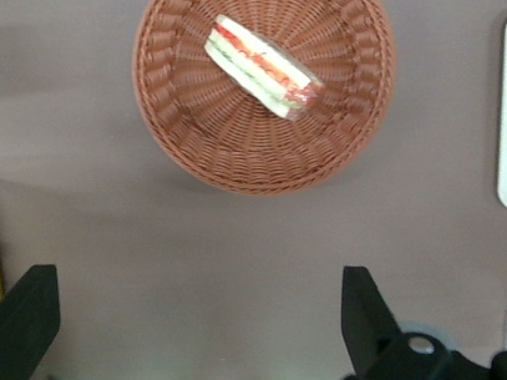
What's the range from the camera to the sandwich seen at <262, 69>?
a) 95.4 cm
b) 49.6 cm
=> b
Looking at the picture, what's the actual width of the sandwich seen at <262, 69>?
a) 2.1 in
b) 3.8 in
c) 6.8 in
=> a
